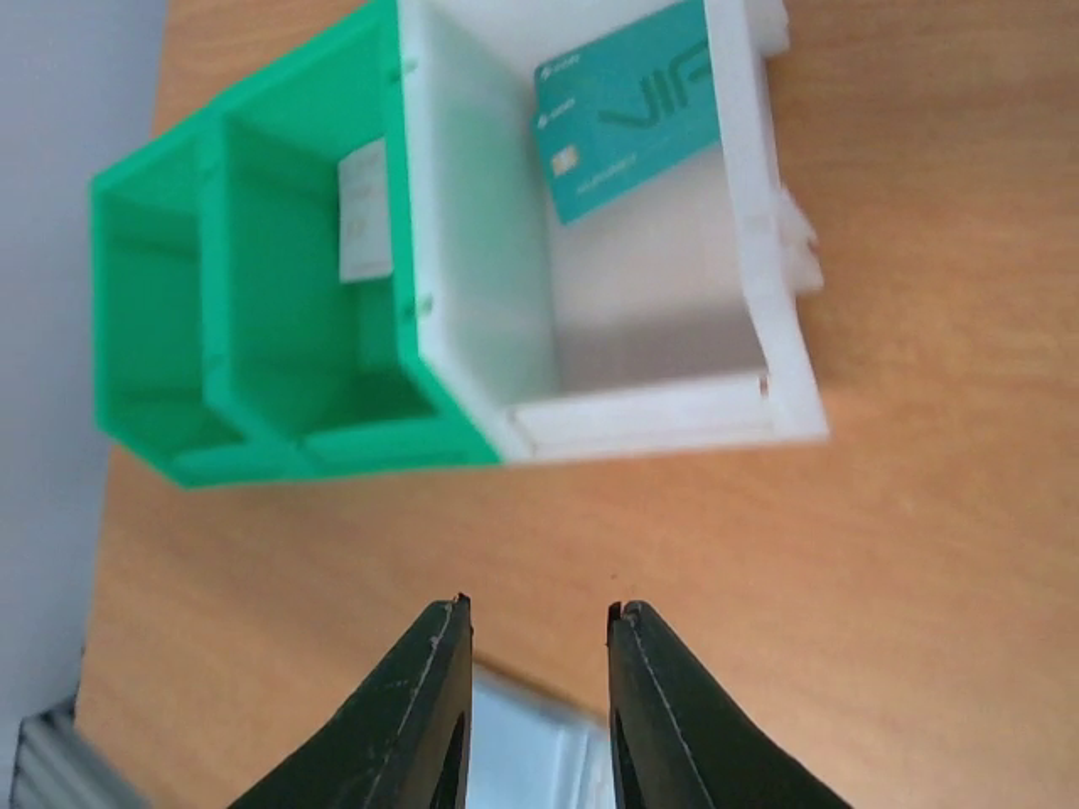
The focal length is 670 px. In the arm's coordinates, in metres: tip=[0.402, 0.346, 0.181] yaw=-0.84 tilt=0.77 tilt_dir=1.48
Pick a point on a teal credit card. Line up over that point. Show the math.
Teal credit card: pixel (624, 101)
Going straight down, the gripper lands at: (800, 527)
Gap right in the image: about -0.055 m
Gap up in the image: about 0.163 m
Image right, in the arm's axes = (cos(yaw), sin(yaw)) = (cos(-0.84), sin(-0.84)) = (0.667, -0.745)
Image up, in the arm's axes = (-sin(yaw), cos(yaw)) = (0.745, 0.667)
Move = gap right * image right + gap up * image up = -0.055 * (0.667, -0.745) + 0.163 * (0.745, 0.667) = (0.085, 0.150) m
Target = tip + move = (0.402, 0.346) + (0.085, 0.150) = (0.487, 0.496) m
Length of the move = sqrt(0.085^2 + 0.150^2) = 0.172 m
Lined up before moving (within 0.02 m)? 0.172 >= 0.02, so no
